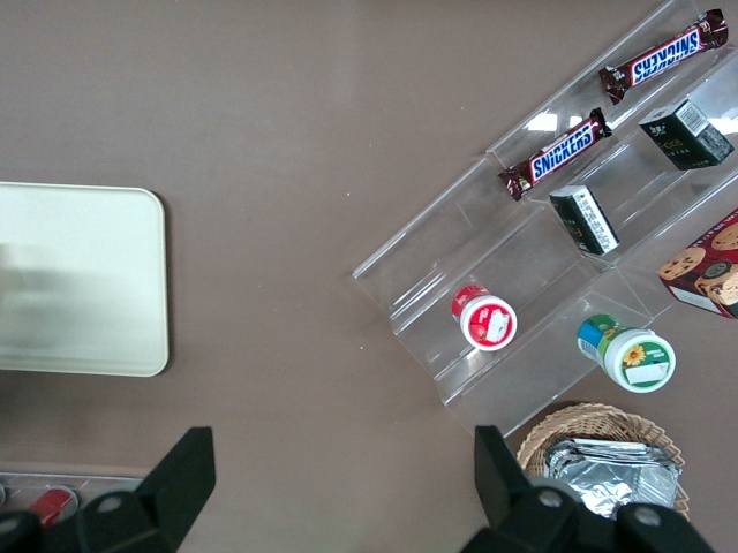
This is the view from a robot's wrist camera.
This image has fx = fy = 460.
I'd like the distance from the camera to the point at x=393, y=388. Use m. Roughly 0.636 m.
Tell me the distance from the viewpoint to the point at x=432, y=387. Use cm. Roughly 63.6 cm.
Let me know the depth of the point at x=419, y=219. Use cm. Roughly 59.3 cm.
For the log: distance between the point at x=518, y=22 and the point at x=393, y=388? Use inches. Roughly 19.4 in.
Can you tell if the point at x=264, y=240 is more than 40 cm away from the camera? Yes.
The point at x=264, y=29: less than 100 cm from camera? Yes.
